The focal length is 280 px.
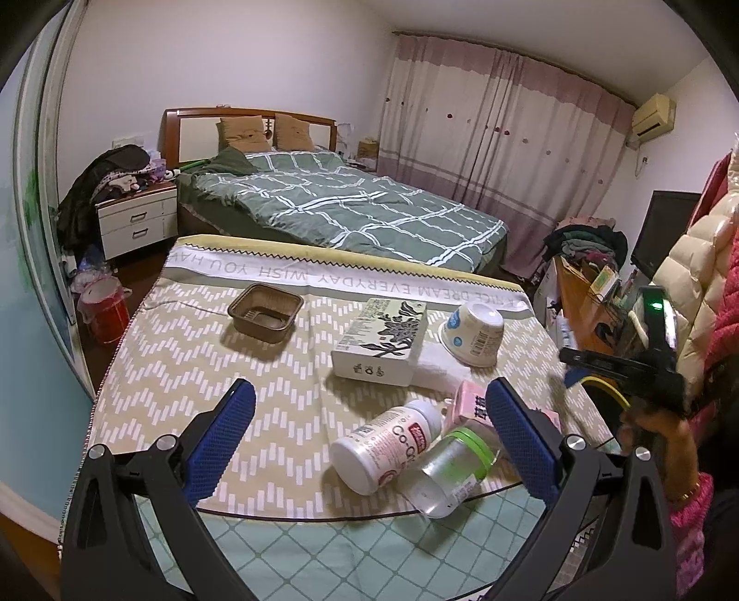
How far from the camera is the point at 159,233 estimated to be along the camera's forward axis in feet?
4.891

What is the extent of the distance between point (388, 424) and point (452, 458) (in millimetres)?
53

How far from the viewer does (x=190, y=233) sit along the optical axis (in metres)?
1.511

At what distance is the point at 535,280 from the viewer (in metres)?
2.641

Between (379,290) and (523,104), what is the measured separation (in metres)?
3.213

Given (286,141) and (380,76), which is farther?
(380,76)

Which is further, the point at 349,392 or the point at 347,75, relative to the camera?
the point at 347,75

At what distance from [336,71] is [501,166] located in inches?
83.09

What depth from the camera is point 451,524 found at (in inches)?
6.58

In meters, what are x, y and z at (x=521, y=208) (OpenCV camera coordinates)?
(1.680, -1.047, 2.631)

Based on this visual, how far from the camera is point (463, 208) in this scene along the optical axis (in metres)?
2.137

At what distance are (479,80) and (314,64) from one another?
5.958ft

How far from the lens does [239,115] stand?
1.815 m

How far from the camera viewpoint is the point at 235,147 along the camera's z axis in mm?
1770

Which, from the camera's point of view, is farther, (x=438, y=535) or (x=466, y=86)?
(x=466, y=86)

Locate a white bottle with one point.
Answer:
[386, 446]

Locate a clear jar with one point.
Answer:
(451, 467)

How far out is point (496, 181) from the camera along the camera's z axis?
268.3 centimetres

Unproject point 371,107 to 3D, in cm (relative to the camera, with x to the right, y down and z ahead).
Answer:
(5.6, -255.6, 304.1)
